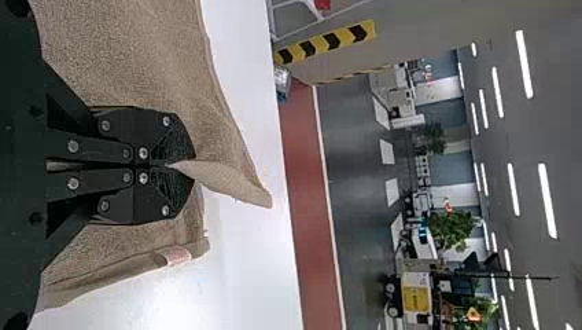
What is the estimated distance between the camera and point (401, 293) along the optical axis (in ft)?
15.487

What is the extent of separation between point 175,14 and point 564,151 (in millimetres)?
5441

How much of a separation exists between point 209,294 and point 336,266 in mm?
3036

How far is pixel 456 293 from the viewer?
1067.2 cm

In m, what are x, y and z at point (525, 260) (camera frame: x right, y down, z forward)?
(5.232, 2.204, 6.728)

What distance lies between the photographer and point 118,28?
260 mm

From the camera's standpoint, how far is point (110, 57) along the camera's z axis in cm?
25.6

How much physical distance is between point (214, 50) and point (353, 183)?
3.864 metres

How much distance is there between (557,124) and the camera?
4202 millimetres

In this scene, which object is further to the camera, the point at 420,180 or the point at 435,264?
the point at 420,180

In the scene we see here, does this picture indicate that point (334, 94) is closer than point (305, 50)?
No

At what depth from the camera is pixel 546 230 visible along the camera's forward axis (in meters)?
5.175

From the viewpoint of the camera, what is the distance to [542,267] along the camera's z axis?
5.598 m

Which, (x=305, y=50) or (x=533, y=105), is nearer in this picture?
(x=305, y=50)

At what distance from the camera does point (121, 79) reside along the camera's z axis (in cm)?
26.4

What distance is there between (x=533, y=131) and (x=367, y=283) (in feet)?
13.317

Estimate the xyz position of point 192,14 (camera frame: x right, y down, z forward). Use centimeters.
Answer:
(-12.0, -17.4, 34.6)
